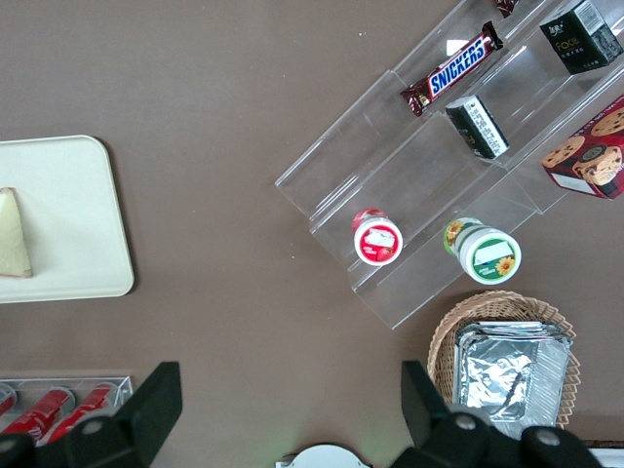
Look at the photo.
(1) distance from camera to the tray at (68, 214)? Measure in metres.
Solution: 0.613 m.
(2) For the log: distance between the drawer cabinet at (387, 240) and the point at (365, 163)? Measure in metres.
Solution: I can't find the drawer cabinet in this picture.
